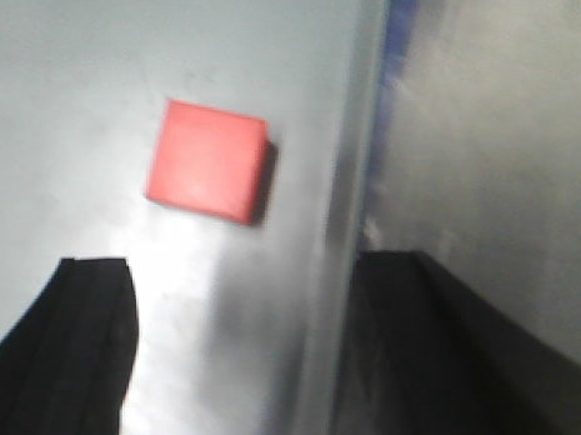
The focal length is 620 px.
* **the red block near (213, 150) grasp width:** 36 mm
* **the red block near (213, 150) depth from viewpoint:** 207 mm
